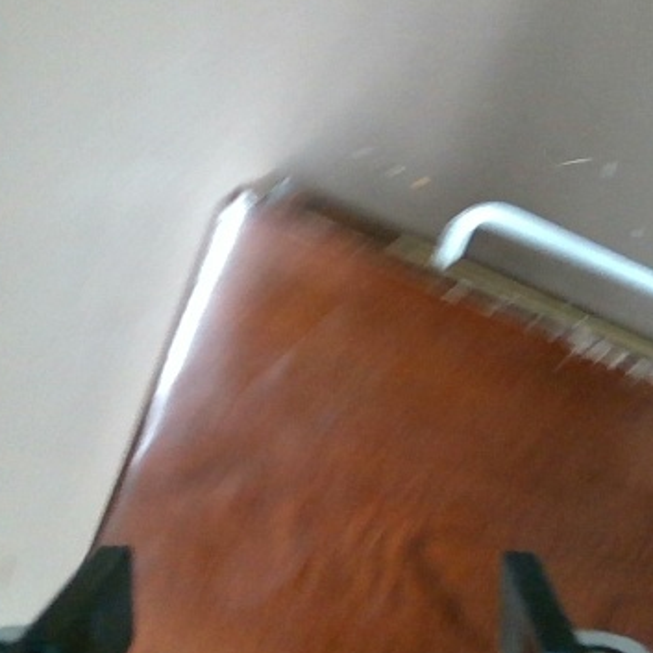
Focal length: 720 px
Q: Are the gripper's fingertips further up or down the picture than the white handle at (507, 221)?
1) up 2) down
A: 2
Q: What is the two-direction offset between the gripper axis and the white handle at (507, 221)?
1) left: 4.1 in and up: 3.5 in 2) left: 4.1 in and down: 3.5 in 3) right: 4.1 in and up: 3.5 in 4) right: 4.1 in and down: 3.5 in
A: 3
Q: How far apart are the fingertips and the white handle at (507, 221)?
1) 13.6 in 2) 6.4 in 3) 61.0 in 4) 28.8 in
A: 1
